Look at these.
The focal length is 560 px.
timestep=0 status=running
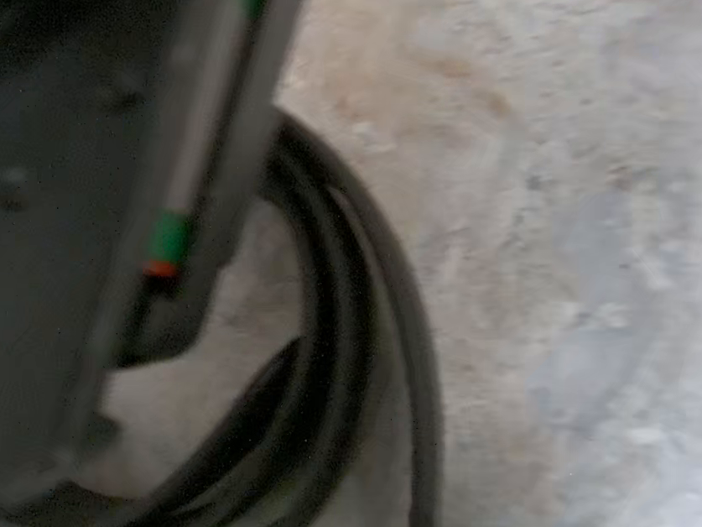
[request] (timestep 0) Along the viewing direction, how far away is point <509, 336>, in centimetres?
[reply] ~13.1 cm
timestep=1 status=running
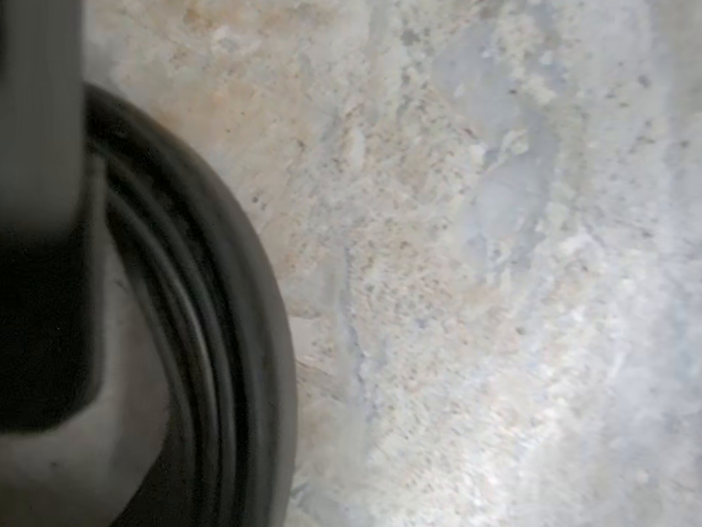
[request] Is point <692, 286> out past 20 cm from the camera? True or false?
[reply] False
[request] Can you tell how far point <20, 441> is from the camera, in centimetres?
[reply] ~11.1 cm
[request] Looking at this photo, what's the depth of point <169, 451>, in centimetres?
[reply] ~11.5 cm
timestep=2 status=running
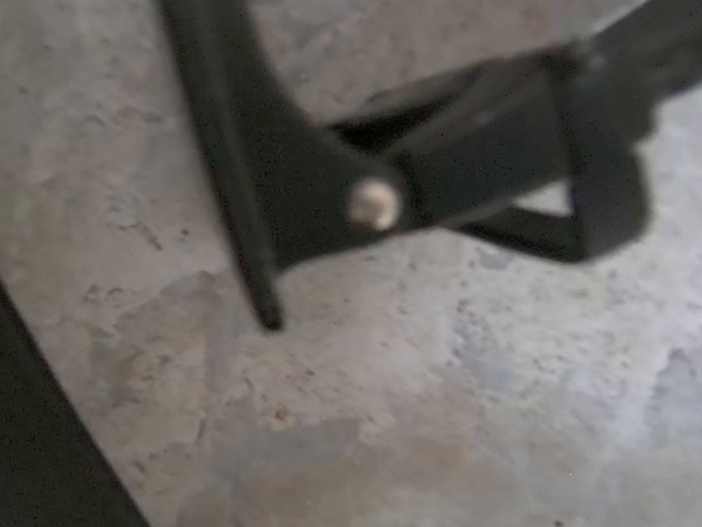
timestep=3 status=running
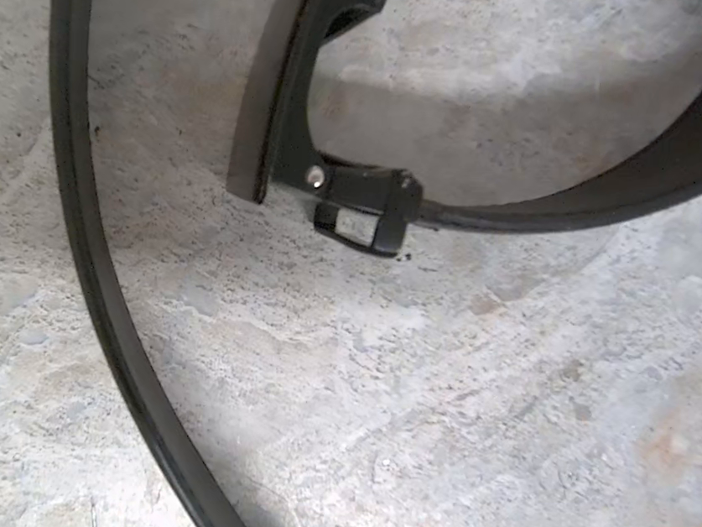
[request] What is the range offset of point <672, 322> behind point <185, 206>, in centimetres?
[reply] ~5.1 cm
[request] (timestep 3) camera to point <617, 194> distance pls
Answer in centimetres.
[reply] ~17.1 cm
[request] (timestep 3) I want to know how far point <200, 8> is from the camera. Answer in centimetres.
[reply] ~13.7 cm
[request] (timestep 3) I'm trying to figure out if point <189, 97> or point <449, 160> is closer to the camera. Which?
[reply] Point <189, 97>
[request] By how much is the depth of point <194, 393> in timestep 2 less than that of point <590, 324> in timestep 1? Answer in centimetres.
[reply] 4.0 cm
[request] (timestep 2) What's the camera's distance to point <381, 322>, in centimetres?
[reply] ~9.3 cm
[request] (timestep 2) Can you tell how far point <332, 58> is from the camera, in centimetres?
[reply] ~8.4 cm
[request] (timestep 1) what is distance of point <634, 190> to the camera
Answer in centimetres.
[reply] ~12.7 cm
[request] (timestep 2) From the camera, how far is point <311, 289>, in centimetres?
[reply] ~8.9 cm
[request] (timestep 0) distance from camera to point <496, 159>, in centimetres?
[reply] ~13.5 cm
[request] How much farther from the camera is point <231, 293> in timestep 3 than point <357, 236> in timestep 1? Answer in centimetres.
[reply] 3.0 cm
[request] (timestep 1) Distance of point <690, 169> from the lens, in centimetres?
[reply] ~12.8 cm
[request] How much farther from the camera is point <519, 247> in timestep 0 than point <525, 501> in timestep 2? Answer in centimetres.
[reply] 2.7 cm
